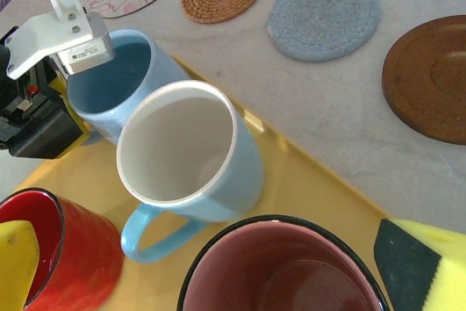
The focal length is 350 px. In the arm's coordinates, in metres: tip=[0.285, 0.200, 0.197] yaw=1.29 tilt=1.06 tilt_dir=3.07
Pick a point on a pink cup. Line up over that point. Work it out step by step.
Pink cup: pixel (284, 278)
Spot straight below the gripper: (298, 289)
Gap right in the picture: about -0.008 m
Gap up in the picture: about 0.007 m
Picture right, in the arm's axes = (cos(yaw), sin(yaw)) = (cos(1.29), sin(1.29)) = (0.277, 0.961)
Picture up, in the arm's axes = (-sin(yaw), cos(yaw)) = (-0.961, 0.277)
Move = gap right * picture right + gap up * picture up = -0.008 * (0.277, 0.961) + 0.007 * (-0.961, 0.277) = (-0.009, -0.006) m
Goal = tip + move = (0.285, 0.200) + (-0.009, -0.006) = (0.276, 0.194) m
Distance to move = sqrt((-0.009)^2 + (-0.006)^2) = 0.011 m
Already lined up (within 0.02 m)? 0.011 < 0.02, so yes
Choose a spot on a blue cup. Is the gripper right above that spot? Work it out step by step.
Blue cup: pixel (113, 84)
Spot straight below the gripper: (298, 289)
Gap right in the picture: about -0.151 m
Gap up in the picture: about 0.188 m
Picture right, in the arm's axes = (cos(yaw), sin(yaw)) = (cos(1.29), sin(1.29)) = (0.277, 0.961)
Picture up, in the arm's axes = (-sin(yaw), cos(yaw)) = (-0.961, 0.277)
Move = gap right * picture right + gap up * picture up = -0.151 * (0.277, 0.961) + 0.188 * (-0.961, 0.277) = (-0.222, -0.093) m
Goal = tip + move = (0.285, 0.200) + (-0.222, -0.093) = (0.063, 0.107) m
Distance to move = sqrt((-0.222)^2 + (-0.093)^2) = 0.241 m
Lined up (within 0.02 m)? 0.241 >= 0.02, so no
